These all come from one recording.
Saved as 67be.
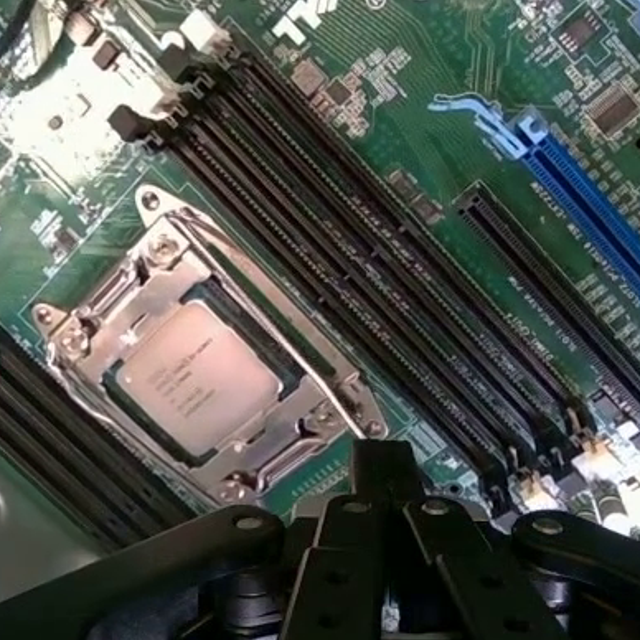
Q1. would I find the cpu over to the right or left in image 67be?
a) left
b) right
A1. a) left

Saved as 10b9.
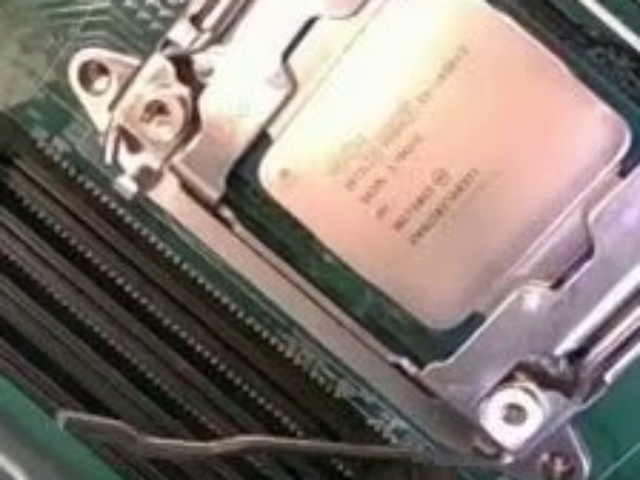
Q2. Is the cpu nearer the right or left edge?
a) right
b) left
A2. a) right

